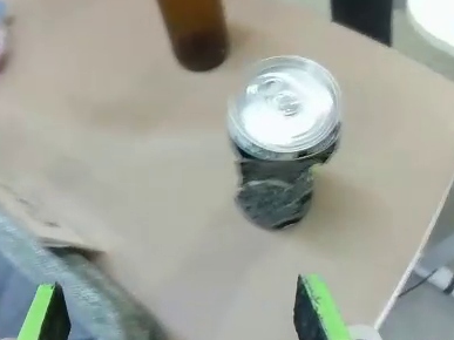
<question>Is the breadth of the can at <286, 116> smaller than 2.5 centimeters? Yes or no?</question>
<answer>no</answer>
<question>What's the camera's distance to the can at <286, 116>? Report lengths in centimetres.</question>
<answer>19.8 centimeters</answer>
